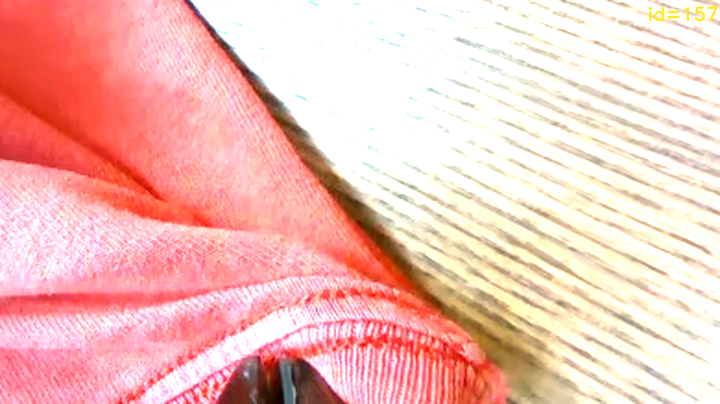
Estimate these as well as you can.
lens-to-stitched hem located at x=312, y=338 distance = 9 cm.
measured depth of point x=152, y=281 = 10 cm.
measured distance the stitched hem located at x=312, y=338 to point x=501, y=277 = 3 cm.
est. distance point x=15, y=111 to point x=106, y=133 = 2 cm.
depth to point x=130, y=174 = 12 cm.
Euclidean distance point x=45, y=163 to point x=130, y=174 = 2 cm.
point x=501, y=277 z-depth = 10 cm.
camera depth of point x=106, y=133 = 12 cm.
